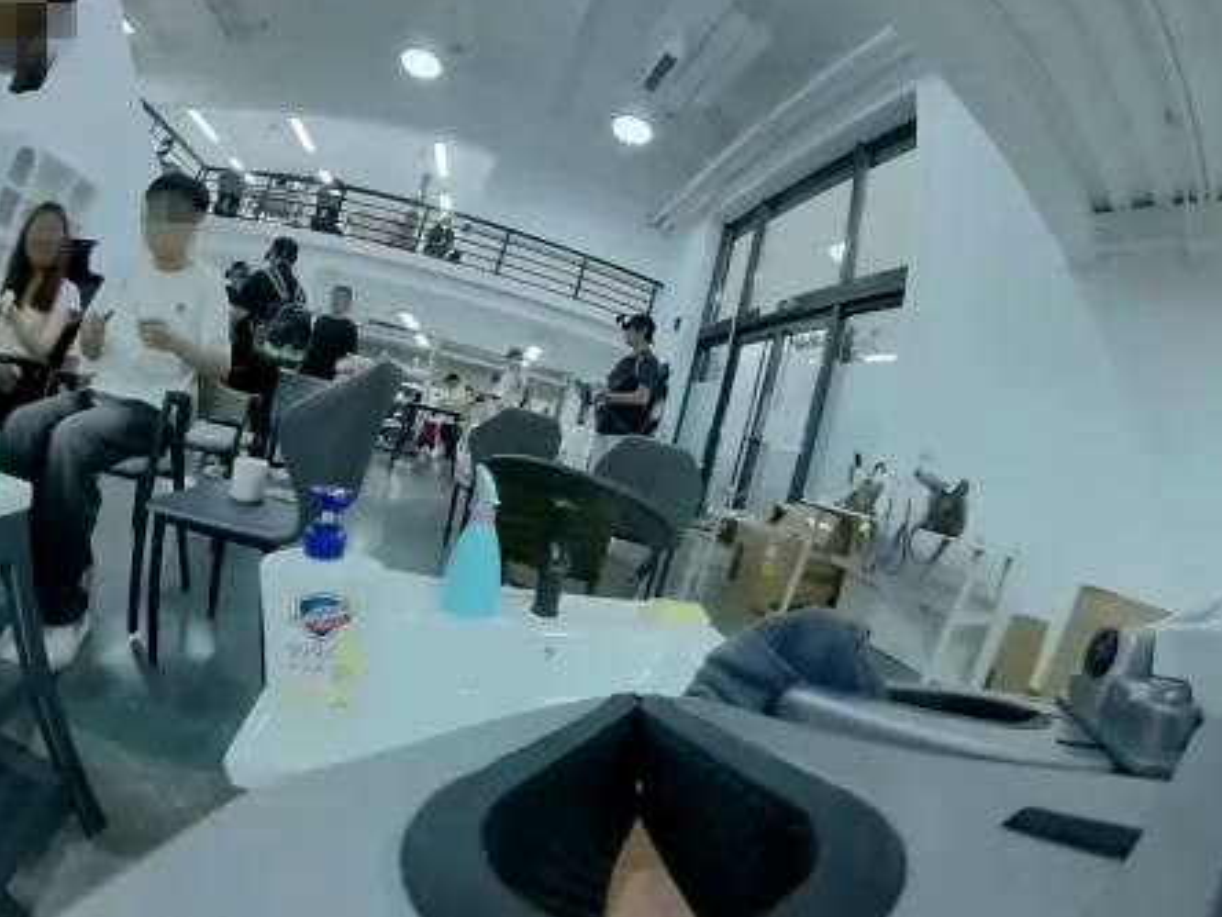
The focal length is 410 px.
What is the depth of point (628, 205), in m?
5.589
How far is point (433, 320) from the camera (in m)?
5.043
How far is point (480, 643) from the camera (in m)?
0.493
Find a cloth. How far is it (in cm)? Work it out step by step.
Position in the image: (785, 662)
Endpoints: (776, 614), (786, 694)
Size in the image = √((786 - 776)² + (694 - 614)²) = 81 px
Actual size ≈ 2.9 cm
Depth = focal length × actual size / size in the image = 410 × 2.9 / 81 = 14.7 cm
